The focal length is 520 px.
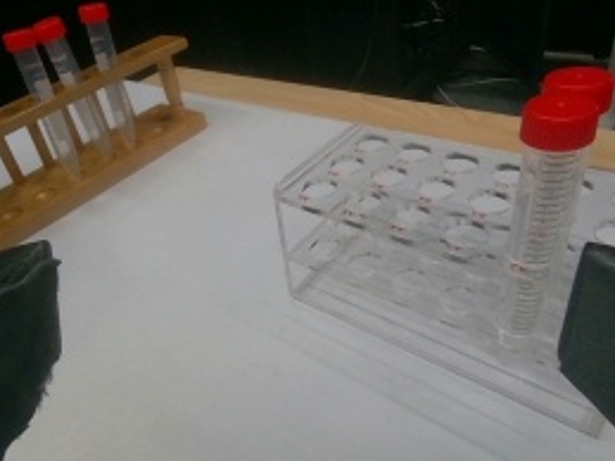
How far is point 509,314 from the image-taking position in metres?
0.21

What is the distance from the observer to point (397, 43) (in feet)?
5.16

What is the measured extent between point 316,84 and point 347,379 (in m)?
1.52

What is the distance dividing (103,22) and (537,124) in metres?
0.34

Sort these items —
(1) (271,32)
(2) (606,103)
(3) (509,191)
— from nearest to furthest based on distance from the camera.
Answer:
(2) (606,103) → (3) (509,191) → (1) (271,32)

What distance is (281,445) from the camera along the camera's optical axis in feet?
0.72

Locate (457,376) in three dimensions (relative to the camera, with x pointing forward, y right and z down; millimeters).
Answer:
(241, 67, 66)

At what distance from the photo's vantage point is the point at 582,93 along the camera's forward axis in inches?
6.80

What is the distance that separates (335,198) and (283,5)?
4.697 ft

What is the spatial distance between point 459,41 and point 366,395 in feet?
6.59

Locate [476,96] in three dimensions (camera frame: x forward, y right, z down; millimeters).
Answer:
(1882, 587, -472)

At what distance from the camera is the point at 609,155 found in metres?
0.41

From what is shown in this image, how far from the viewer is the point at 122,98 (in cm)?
41.8

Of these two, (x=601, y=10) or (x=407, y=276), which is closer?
(x=407, y=276)

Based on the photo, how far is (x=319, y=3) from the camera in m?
1.50

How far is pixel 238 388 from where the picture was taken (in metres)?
0.25

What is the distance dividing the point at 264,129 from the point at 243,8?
121.7 centimetres

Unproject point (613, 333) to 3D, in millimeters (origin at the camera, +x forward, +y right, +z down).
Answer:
(82, 45, 15)

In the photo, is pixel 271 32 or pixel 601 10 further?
pixel 601 10

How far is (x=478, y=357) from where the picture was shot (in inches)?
9.78

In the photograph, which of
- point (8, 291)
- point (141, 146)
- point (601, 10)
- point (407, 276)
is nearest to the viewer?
point (8, 291)

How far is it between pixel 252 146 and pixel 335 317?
215 millimetres
